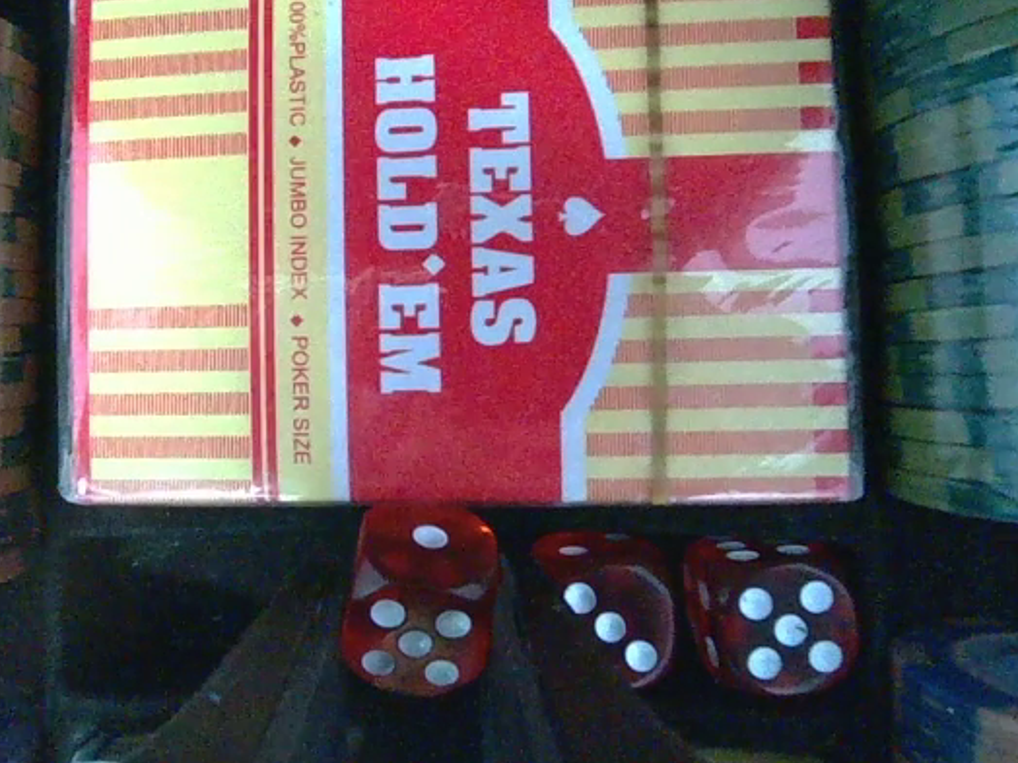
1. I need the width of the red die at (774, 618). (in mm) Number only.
18
